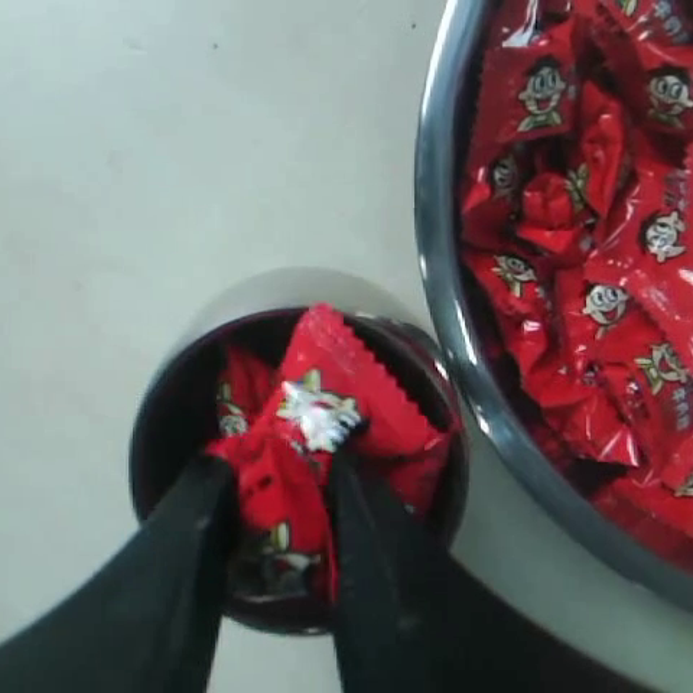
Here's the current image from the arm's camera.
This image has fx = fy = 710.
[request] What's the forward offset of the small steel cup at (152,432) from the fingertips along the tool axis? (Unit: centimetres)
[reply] 2.9cm
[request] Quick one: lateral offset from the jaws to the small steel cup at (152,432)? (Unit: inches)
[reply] Left by 1.0in
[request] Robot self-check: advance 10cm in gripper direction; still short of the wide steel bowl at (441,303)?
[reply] No
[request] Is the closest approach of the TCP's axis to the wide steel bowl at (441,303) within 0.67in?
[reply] No
